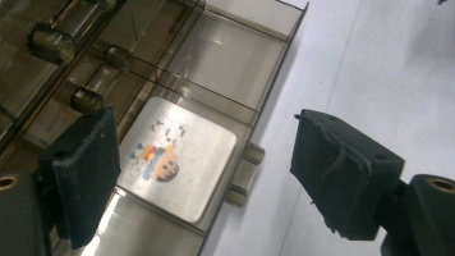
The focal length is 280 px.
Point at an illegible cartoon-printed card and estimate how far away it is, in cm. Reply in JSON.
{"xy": [177, 146], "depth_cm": 15.6}
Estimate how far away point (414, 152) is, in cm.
16.8
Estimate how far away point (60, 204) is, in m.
0.07
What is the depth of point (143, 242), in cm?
14.4
